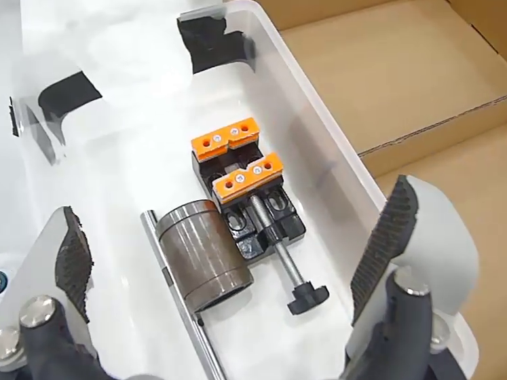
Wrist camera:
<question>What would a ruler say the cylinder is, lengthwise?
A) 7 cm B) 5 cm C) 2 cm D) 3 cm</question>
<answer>A) 7 cm</answer>
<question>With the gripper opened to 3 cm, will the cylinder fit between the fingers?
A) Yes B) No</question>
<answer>B) No</answer>
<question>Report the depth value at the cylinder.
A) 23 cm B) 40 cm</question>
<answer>A) 23 cm</answer>
